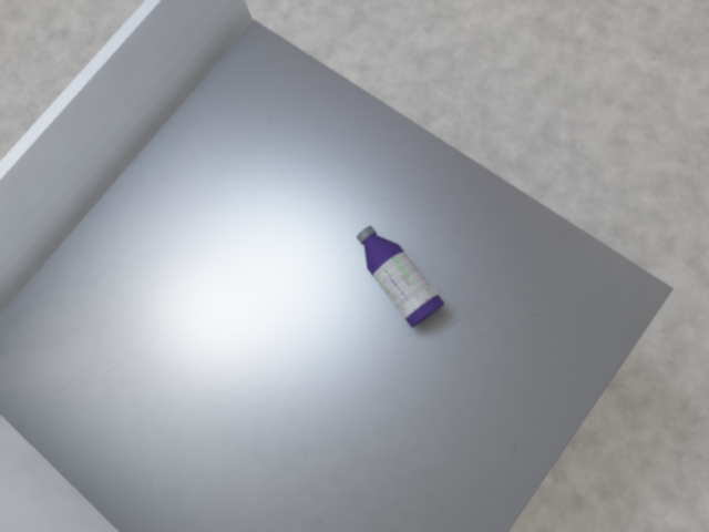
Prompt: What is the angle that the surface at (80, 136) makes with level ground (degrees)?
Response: roughly 90°

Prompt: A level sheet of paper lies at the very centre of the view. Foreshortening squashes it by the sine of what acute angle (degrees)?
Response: roughly 76°

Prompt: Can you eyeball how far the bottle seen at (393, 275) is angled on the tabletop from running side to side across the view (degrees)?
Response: roughly 54°

